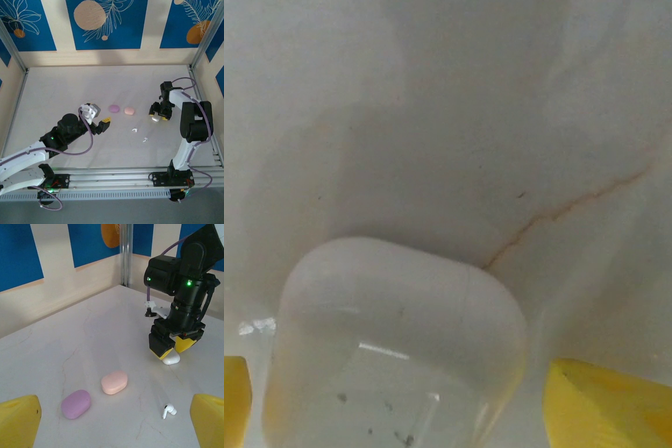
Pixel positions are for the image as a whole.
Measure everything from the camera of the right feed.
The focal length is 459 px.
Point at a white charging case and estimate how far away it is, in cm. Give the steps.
Pixel: (393, 368)
Edge pixels: (274, 353), (510, 392)
Size in the image = sqrt((510 - 274)**2 + (392 - 353)**2) = 239 px
Physical size ~ 3.9 cm
Distance = focal length * physical size / size in the image = 459 * 3.9 / 239 = 7.5 cm
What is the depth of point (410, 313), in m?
0.068
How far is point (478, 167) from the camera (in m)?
0.081
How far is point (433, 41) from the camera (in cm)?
7.3
